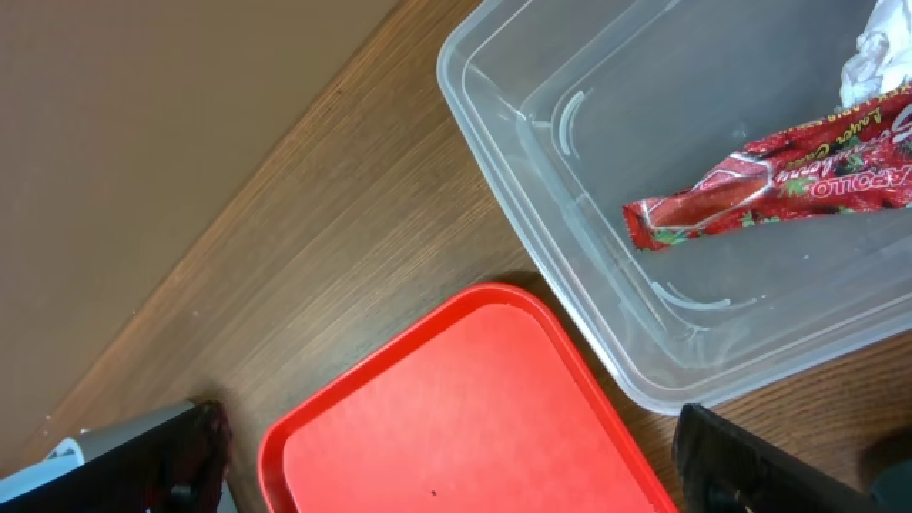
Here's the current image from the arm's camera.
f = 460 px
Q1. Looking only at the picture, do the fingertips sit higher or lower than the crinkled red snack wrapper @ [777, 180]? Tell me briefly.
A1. The fingertips are lower in the picture.

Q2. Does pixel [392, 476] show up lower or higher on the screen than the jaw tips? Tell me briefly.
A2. In the camera image, pixel [392, 476] appears lower than the jaw tips.

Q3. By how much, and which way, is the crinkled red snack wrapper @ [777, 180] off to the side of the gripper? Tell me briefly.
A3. From here, 15.4 cm to the right.

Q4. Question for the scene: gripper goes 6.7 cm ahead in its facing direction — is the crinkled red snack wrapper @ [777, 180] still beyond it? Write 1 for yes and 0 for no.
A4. 1

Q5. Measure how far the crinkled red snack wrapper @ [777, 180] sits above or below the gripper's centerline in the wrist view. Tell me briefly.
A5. Target offset 1.3 cm up.

